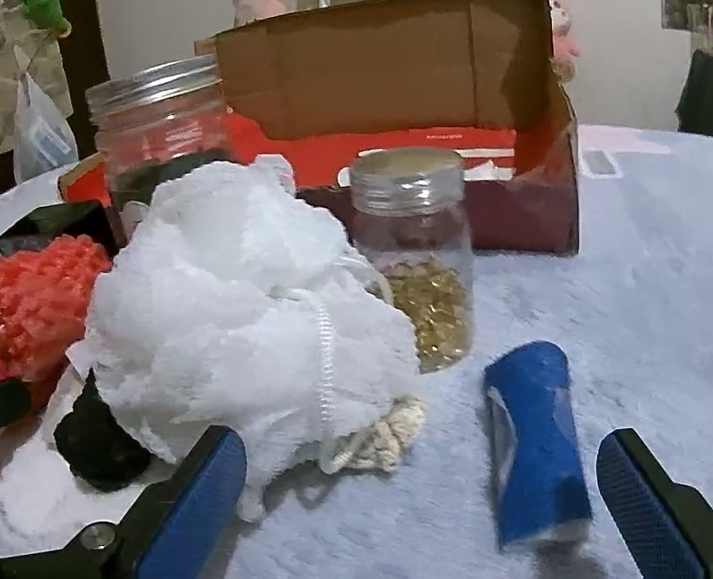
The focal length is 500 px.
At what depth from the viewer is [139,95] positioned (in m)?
0.159

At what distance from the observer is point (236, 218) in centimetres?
12.8

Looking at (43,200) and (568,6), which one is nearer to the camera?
(43,200)

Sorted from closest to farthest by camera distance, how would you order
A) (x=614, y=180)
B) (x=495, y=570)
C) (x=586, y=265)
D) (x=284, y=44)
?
(x=495, y=570) < (x=586, y=265) < (x=614, y=180) < (x=284, y=44)

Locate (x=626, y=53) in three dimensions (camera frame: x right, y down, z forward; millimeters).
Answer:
(697, -639, 1073)

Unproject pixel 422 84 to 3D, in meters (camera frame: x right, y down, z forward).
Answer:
(0.061, -0.204, 0.461)

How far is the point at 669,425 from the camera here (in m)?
0.140

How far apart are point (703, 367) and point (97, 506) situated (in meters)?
0.235

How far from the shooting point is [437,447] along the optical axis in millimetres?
155

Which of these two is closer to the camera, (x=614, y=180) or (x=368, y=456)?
(x=368, y=456)

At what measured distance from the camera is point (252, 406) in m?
0.119

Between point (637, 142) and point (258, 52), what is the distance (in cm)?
40.1

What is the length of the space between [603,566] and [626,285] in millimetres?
147

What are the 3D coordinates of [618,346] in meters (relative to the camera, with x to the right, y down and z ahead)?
(0.104, 0.023, 0.178)

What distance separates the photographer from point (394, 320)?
0.454 ft

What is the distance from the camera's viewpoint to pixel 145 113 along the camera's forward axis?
16.2 centimetres

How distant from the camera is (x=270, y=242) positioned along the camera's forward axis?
128mm

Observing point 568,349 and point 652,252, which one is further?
point 652,252

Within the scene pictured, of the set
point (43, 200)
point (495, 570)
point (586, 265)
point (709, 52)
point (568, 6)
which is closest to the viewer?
point (495, 570)

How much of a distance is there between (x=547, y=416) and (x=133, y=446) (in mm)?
138

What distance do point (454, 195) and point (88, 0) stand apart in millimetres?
1807

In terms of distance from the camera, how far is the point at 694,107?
102.8cm

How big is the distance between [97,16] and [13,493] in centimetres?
179.1
